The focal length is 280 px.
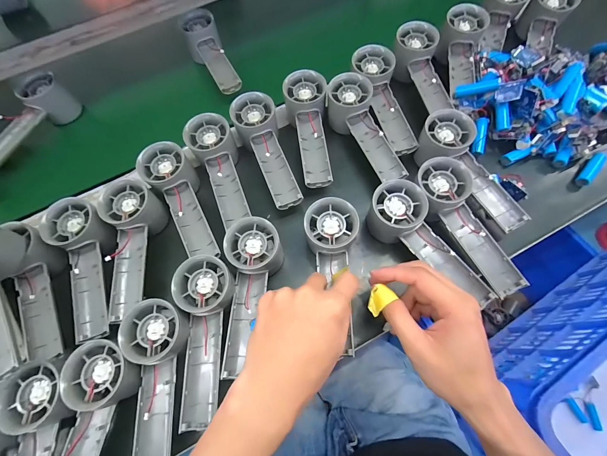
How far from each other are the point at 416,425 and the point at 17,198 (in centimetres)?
69.0

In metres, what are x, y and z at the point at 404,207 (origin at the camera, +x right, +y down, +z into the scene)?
(0.110, -0.022, 0.305)

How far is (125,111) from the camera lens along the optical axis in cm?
48.4

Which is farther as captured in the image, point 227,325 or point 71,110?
point 71,110

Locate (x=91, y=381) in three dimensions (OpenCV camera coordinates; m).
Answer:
(-0.198, 0.142, 0.259)

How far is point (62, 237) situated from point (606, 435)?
0.983 metres

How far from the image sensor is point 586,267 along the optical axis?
2.295 ft

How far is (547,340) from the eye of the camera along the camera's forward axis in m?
0.505

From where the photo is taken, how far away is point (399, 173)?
0.341 m

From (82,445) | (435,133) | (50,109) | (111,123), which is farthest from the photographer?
(111,123)

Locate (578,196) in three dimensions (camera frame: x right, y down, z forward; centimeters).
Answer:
(34.2, -3.9, 34.6)

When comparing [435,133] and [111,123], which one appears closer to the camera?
[435,133]

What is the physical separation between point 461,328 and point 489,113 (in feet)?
0.967

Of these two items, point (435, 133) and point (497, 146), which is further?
point (497, 146)

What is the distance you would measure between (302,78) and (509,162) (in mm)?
288

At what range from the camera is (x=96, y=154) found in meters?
0.490

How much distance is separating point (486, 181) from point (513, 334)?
1.598 feet

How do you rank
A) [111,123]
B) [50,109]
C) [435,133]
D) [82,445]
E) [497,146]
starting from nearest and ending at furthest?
[82,445] → [435,133] → [497,146] → [50,109] → [111,123]

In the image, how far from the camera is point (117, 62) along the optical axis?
45.1 cm

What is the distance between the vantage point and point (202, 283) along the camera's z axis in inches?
11.37

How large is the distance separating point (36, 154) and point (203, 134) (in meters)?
0.316

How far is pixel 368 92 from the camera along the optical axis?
360mm

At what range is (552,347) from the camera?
1.577 ft
